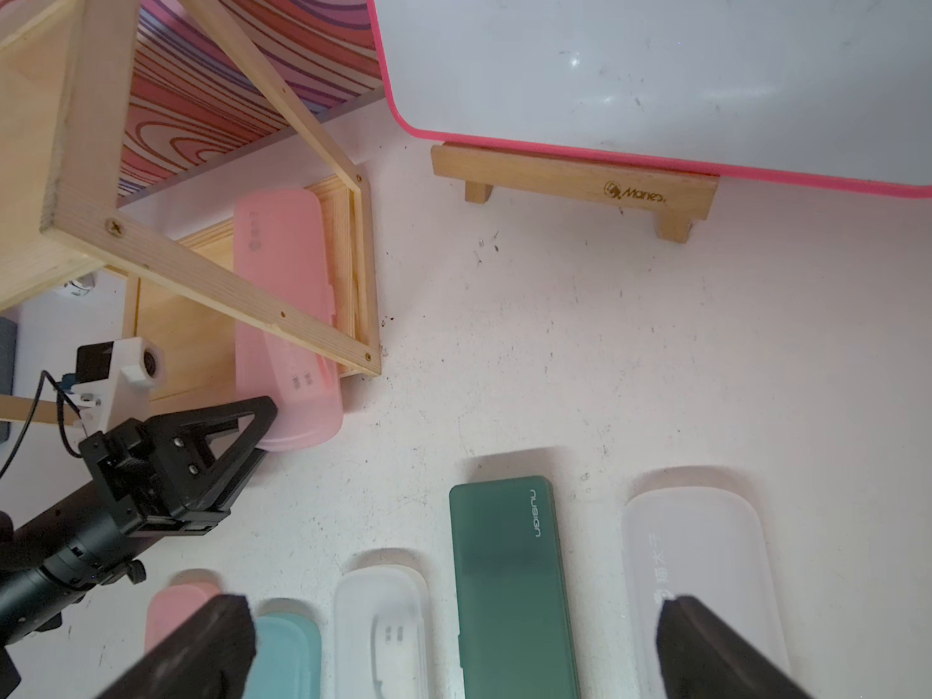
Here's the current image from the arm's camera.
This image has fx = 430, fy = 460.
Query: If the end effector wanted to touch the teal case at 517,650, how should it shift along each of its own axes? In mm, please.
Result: Right by 33 mm, down by 168 mm, forward by 102 mm.
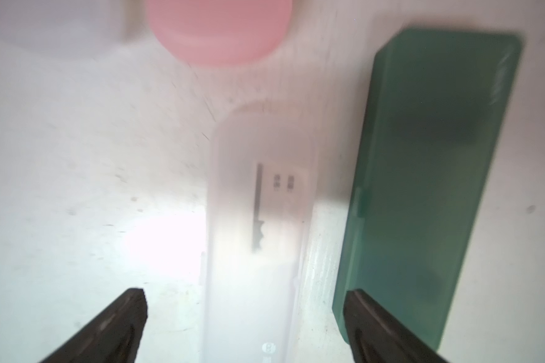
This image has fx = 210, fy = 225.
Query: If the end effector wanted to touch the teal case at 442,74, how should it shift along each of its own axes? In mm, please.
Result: Right by 107 mm, up by 87 mm, forward by 67 mm.
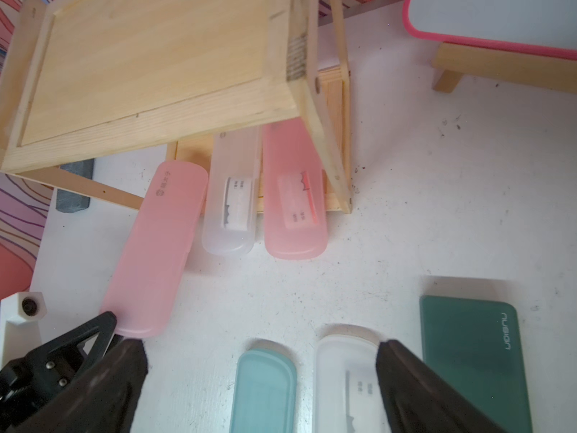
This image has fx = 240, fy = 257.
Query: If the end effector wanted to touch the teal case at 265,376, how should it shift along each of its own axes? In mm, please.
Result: Left by 0 mm, down by 202 mm, forward by 117 mm.
